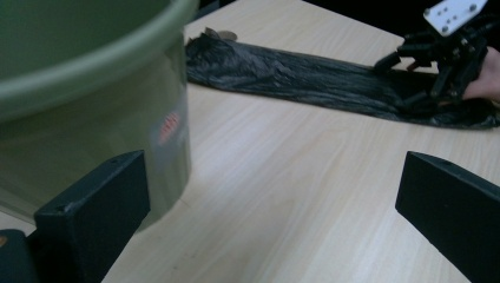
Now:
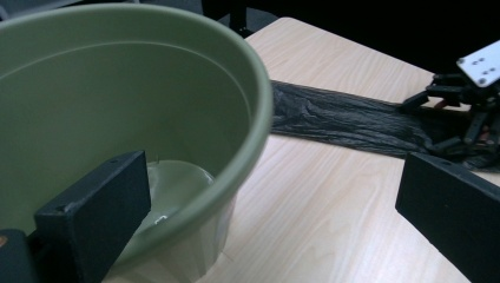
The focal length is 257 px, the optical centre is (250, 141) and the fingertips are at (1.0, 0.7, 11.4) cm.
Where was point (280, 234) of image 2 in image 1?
[240, 183]
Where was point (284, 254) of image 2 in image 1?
[243, 201]
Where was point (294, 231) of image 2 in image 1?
[255, 180]
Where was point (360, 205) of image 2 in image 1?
[324, 157]
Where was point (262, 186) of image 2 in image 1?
[226, 140]
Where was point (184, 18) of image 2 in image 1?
out of view
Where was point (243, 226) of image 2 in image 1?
[203, 175]
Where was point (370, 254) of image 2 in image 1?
[330, 201]
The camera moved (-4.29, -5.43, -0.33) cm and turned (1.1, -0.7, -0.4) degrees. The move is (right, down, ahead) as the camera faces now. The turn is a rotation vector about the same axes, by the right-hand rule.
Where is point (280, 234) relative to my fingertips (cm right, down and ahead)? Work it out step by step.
Same point in image 1: (240, 183)
Lens distortion: small
With the camera's turn undone = (240, 183) rotated by (-1.1, 0.7, 0.4) degrees = (243, 188)
Parallax in y = 188 - 234 = -46 px
Pixels from centre = 188 - 141 = 47 px
Depth = (focal length × move down - pixels from centre × move ahead) / parallax = (257 × (-5.43) - 47 × (-0.33)) / (-46) = (-1395.51 - (-15.51)) / (-46) = -1380 / (-46) = 30.0 cm
Right of the camera = (x - centre x) × depth / focal length = (280 - 250) × 30.0 / 257 = 3.5 cm
Down from the camera = (y - centre y) × depth / focal length = (234 - 141) × 30.0 / 257 = 10.9 cm
Offset = (right, down, depth) - fingertips = (3.5, 10.9, 30.0) - (1.0, 0.7, 11.4) = (2.5, 10.2, 18.6) cm
Between the fingers? no
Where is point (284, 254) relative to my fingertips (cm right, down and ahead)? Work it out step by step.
Same point in image 1: (243, 201)
Lens distortion: small
With the camera's turn undone = (243, 201) rotated by (-1.1, 0.7, 0.4) degrees = (246, 206)
Parallax in y = 206 - 254 = -48 px
Pixels from centre = 206 - 141 = 65 px
Depth = (focal length × move down - pixels from centre × move ahead) / parallax = (257 × (-5.43) - 65 × (-0.33)) / (-48) = (-1395.51 - (-21.45)) / (-48) = -1374.06 / (-48) = 28.6 cm
Right of the camera = (x - centre x) × depth / focal length = (284 - 250) × 28.6 / 257 = 3.8 cm
Down from the camera = (y - centre y) × depth / focal length = (254 - 141) × 28.6 / 257 = 12.6 cm
Offset = (right, down, depth) - fingertips = (3.8, 12.6, 28.6) - (1.0, 0.7, 11.4) = (2.8, 11.9, 17.2) cm
Between the fingers? no
